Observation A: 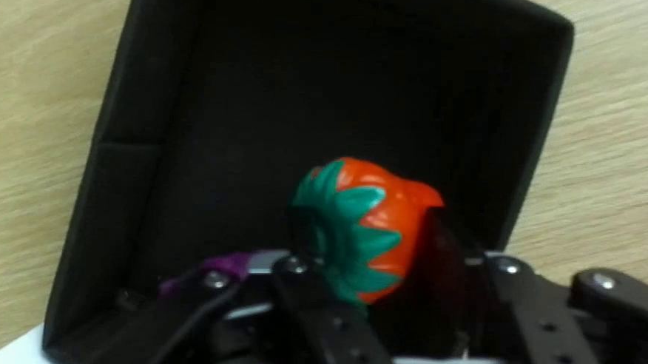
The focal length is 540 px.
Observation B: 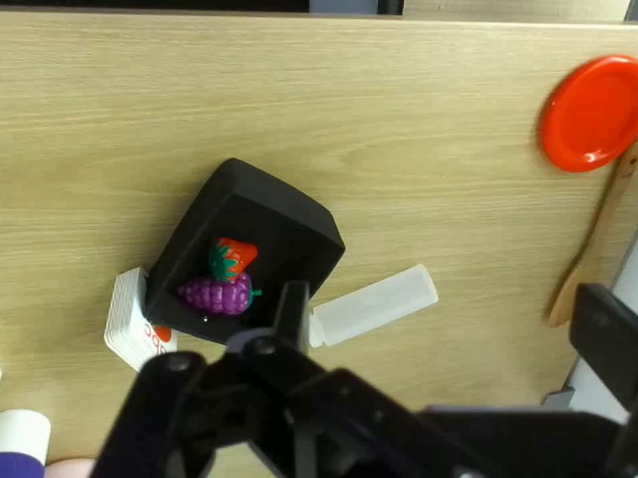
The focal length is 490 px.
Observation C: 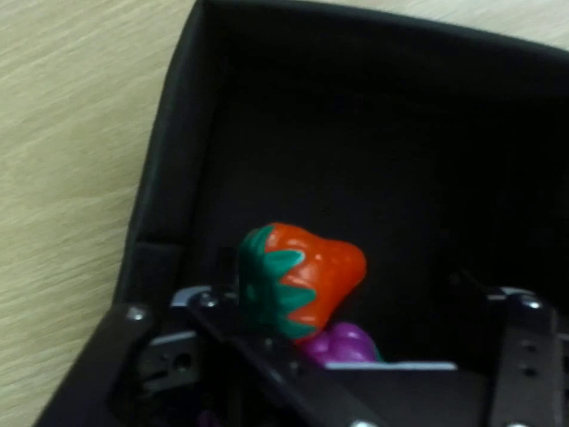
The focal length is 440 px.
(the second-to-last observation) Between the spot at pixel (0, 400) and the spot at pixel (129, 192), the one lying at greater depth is the spot at pixel (0, 400).
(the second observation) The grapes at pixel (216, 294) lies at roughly fifty centimetres from the camera.
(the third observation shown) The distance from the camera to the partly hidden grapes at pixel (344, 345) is fourteen centimetres.
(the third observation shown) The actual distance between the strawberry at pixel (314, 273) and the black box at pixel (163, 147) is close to six centimetres.
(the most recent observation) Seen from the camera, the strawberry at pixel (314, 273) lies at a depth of fourteen centimetres.
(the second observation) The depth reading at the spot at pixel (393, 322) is sixty-seven centimetres.
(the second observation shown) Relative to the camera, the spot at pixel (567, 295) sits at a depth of seventy centimetres.
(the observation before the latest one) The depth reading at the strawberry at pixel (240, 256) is fifty centimetres.
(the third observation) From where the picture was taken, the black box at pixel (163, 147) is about thirteen centimetres away.
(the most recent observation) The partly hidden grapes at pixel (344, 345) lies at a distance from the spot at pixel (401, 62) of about ten centimetres.
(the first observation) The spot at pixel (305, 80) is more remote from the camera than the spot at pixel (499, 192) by four centimetres.
